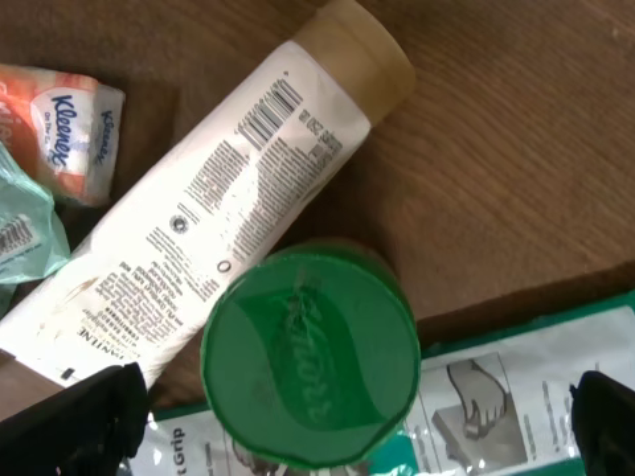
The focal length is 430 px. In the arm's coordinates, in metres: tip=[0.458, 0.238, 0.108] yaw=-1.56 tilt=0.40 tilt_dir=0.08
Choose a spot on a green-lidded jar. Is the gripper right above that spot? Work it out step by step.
Green-lidded jar: pixel (312, 344)
Spot straight below the gripper: (350, 352)
Error right in the picture ≈ -0.011 m
Error up in the picture ≈ 0.002 m
Picture right, in the arm's axes = (cos(yaw), sin(yaw)) = (cos(-1.56), sin(-1.56)) = (0.011, -1.000)
Picture up, in the arm's axes = (-sin(yaw), cos(yaw)) = (1.000, 0.011)
Move = error right × picture right + error up × picture up = -0.011 × (0.011, -1.000) + 0.002 × (1.000, 0.011) = (0.002, 0.011) m
Target = tip + move = (0.458, 0.238) + (0.002, 0.011) = (0.460, 0.249) m
Length of the move = √(0.002² + 0.011²) = 0.011 m
Lined up (within 0.02 m)? 0.011 < 0.02, so yes
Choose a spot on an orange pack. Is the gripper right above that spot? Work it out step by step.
Orange pack: pixel (48, 110)
Spot straight below the gripper: (350, 352)
Error right in the picture ≈ -0.132 m
Error up in the picture ≈ 0.084 m
Picture right, in the arm's axes = (cos(yaw), sin(yaw)) = (cos(-1.56), sin(-1.56)) = (0.011, -1.000)
Picture up, in the arm's axes = (-sin(yaw), cos(yaw)) = (1.000, 0.011)
Move = error right × picture right + error up × picture up = -0.132 × (0.011, -1.000) + 0.084 × (1.000, 0.011) = (0.083, 0.133) m
Target = tip + move = (0.458, 0.238) + (0.083, 0.133) = (0.541, 0.371) m
Length of the move = √(0.083² + 0.133²) = 0.157 m
Lined up (within 0.02 m)? 0.157 ≥ 0.02, so no
